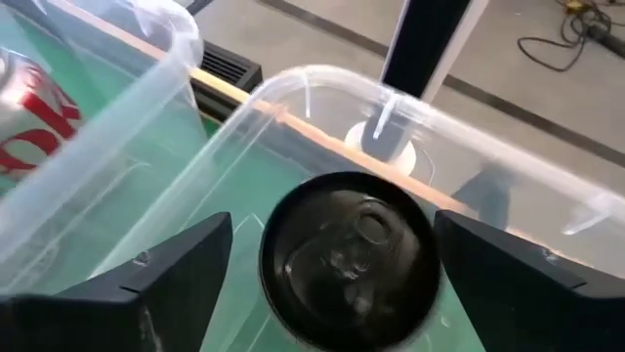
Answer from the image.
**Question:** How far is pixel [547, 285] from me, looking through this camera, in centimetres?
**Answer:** 6.6 cm

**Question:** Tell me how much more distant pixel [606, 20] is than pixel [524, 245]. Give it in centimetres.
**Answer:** 150.9 cm

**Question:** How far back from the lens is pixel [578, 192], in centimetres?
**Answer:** 12.0 cm

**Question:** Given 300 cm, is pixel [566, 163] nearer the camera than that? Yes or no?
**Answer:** yes

